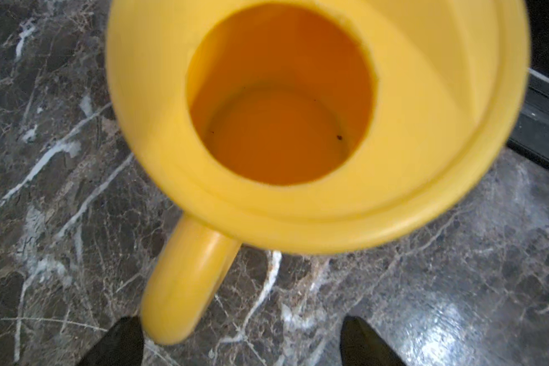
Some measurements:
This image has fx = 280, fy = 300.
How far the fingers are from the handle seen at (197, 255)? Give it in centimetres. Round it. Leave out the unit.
4
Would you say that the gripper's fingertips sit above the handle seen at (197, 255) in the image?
no
